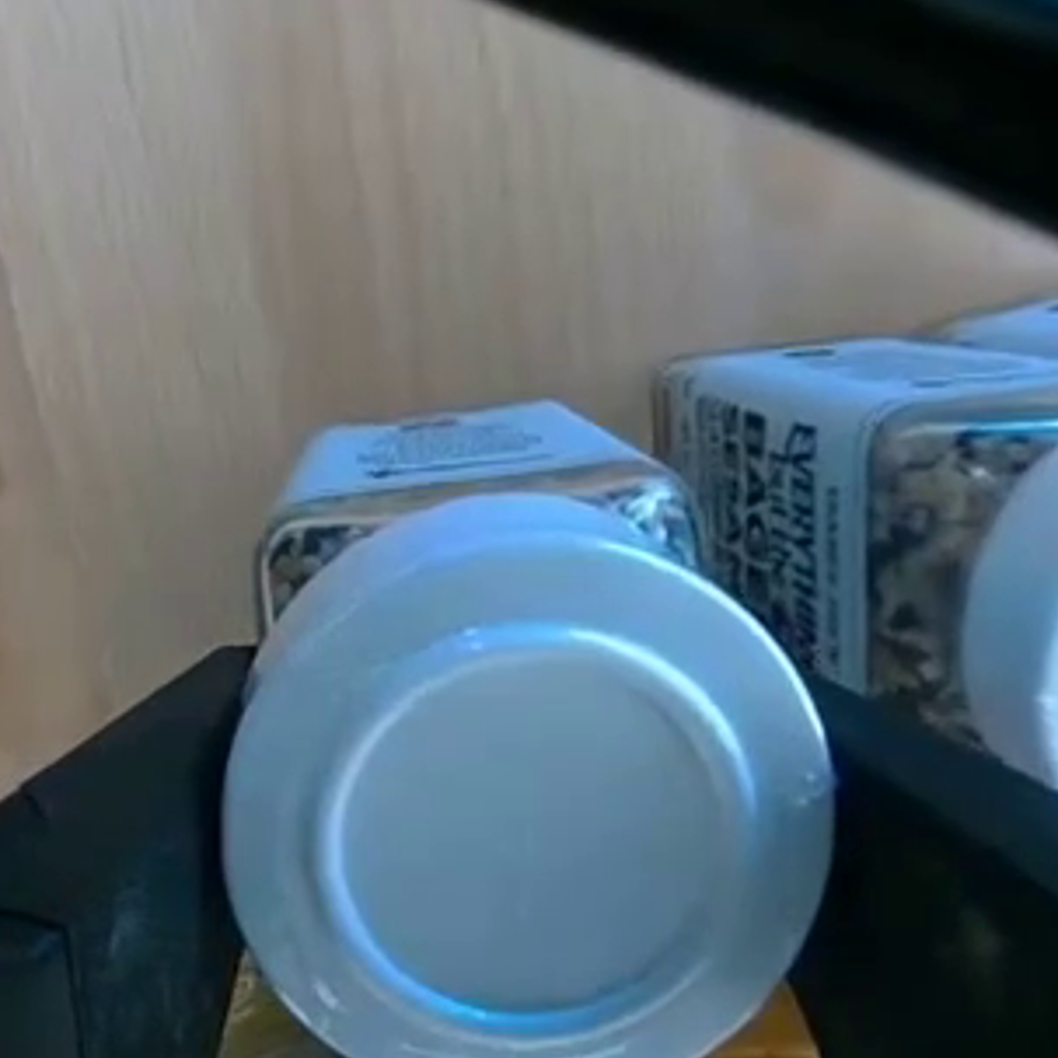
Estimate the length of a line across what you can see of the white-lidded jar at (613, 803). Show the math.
Physical span ≈ 4.4 cm
Edge pixels: (225, 803), (829, 803)
Span in pixels = 829 - 225 = 604 px
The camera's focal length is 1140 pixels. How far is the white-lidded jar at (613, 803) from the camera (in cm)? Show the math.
Depth = focal length × physical span / span in pixels = 1140 × 4.4 / 604 = 8.3 cm
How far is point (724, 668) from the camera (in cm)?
8.0
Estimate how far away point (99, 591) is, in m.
0.20
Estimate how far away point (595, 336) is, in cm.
19.7
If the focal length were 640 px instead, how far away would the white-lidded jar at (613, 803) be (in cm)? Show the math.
Depth = focal length × physical span / span in pixels = 640 × 4.4 / 604 = 4.7 cm
